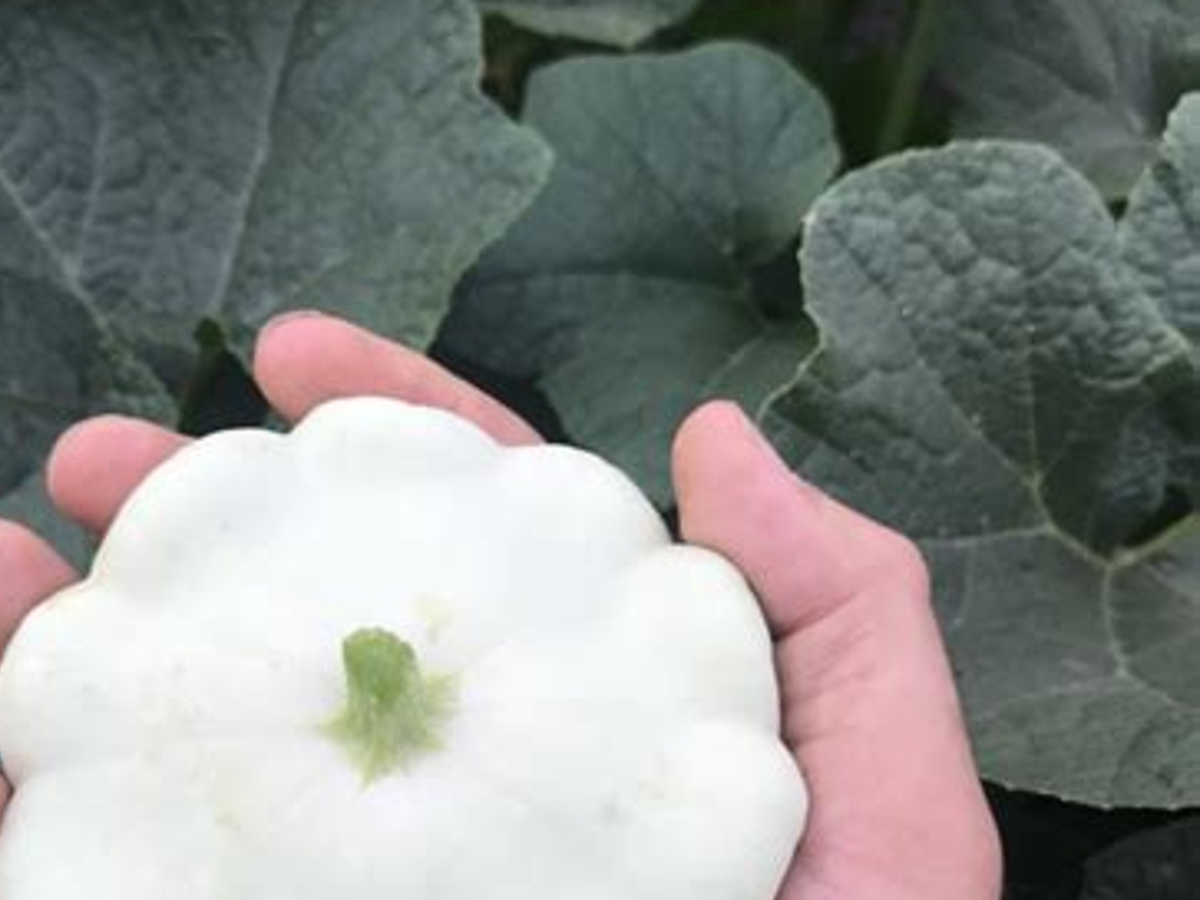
- closest between the green leaf located at 652,243 and the white pattypan squash: the white pattypan squash
- camera-to-plant stem located at 914,67 distance: 28.0 inches
- estimated 3D distance, the plant stem located at 914,67 to the white pattypan squash located at 391,775: 9.9 inches
- the green squash stem located at 388,703 to the green leaf located at 652,243 straight line: 7.4 inches
- the green squash stem located at 388,703 depth value: 20.4 inches
- camera range to point 917,666: 21.3 inches
- depth of point 1036,28: 28.1 inches
- point 761,623 z-depth: 21.6 inches
